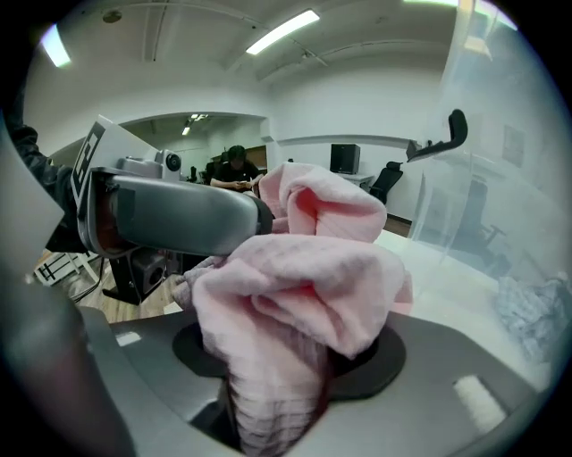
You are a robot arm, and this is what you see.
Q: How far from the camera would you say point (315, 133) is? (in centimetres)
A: 249.0 centimetres.
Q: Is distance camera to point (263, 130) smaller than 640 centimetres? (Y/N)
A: Y.
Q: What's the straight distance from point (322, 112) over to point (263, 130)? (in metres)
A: 1.709 metres.
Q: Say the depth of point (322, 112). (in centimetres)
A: 217.3 centimetres.
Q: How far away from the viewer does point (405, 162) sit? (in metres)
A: 1.700 metres.
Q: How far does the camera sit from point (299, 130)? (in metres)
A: 2.689 metres.
